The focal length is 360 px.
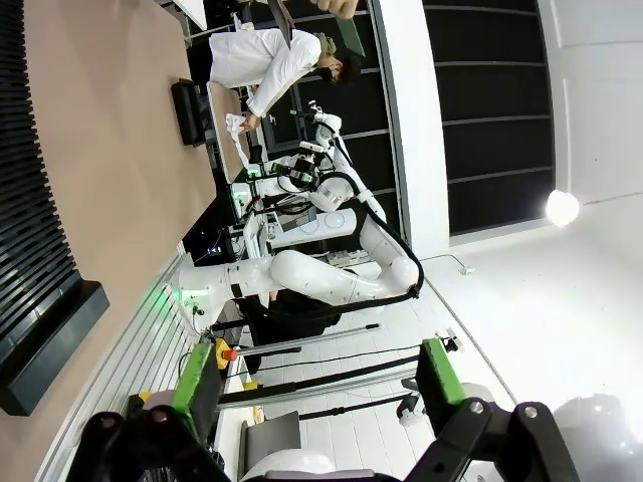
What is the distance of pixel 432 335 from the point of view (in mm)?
3643

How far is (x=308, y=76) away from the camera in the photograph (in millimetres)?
4461

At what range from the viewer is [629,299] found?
3.129 m

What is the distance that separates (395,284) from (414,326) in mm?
3040

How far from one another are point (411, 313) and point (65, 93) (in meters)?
4.084

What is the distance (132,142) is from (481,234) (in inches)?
217.91

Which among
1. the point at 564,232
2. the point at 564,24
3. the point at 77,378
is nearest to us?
the point at 77,378

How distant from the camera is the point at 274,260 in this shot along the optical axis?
3.389ft

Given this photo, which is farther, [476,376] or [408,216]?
[408,216]

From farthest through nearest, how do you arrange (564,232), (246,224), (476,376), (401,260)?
(564,232), (476,376), (246,224), (401,260)

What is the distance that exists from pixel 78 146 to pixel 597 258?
18.171 feet

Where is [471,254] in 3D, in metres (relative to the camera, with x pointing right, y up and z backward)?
(2.178, -0.116, -4.966)

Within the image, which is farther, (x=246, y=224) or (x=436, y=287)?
(x=436, y=287)

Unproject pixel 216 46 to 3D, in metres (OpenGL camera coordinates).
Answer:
(-0.626, 1.198, -1.896)

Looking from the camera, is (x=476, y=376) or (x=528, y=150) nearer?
(x=476, y=376)

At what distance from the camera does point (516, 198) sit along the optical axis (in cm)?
525.5

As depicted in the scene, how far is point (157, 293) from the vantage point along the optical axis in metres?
0.879

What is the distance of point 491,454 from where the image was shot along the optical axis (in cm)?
10.6

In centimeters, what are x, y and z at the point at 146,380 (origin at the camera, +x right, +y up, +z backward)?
(-38.6, -29.5, -70.4)

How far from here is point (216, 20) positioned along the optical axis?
386.4 centimetres

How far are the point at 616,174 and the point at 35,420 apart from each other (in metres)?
5.550

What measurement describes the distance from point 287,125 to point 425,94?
1.888m

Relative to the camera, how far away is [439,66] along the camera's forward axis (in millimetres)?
4372
